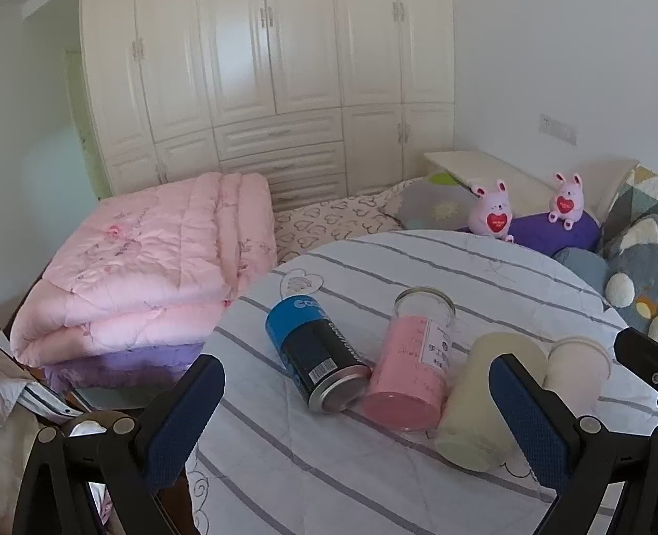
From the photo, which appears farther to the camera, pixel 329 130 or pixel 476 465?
pixel 329 130

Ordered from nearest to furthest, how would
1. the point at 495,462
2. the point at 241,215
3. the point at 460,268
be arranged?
the point at 495,462 → the point at 460,268 → the point at 241,215

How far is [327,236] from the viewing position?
4.560ft

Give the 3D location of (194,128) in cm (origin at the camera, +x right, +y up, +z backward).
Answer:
(-83.1, 83.1, -169.6)

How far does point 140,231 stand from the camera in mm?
1019

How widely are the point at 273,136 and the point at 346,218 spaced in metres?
0.78

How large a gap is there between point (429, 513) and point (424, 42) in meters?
2.23

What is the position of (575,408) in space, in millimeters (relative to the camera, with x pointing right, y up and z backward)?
(201, -120, -188)

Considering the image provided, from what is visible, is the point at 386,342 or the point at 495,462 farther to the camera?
the point at 386,342

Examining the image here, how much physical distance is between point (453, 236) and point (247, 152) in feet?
5.41

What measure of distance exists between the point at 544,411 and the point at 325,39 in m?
2.02

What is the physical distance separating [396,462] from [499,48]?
1891mm

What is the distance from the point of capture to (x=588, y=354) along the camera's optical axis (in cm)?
20.7

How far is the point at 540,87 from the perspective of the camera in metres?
1.08

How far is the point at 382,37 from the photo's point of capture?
5.156ft

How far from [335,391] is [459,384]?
0.10 metres

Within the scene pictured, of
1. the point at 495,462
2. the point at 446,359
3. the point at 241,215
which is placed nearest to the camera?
the point at 495,462

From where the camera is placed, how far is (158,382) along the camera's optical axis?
898mm

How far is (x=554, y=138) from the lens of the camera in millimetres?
1116

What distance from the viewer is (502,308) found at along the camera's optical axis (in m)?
0.36

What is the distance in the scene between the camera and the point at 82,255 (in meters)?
0.93

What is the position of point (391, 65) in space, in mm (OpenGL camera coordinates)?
(370, 1261, -1685)

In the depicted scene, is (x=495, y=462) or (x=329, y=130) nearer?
(x=495, y=462)
